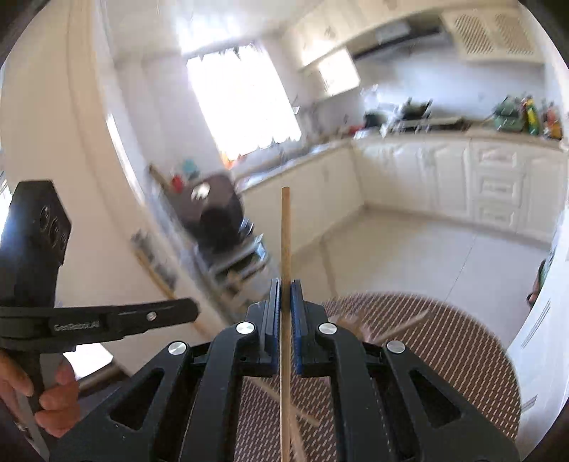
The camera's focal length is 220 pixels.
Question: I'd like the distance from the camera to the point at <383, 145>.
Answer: 64.3in

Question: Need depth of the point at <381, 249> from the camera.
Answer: 60.9in

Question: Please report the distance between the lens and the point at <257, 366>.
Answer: 2.6in

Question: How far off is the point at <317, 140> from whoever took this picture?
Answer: 96.6in

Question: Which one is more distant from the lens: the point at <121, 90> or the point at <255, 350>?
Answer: the point at <121, 90>

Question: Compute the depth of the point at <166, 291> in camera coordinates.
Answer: 14.4in

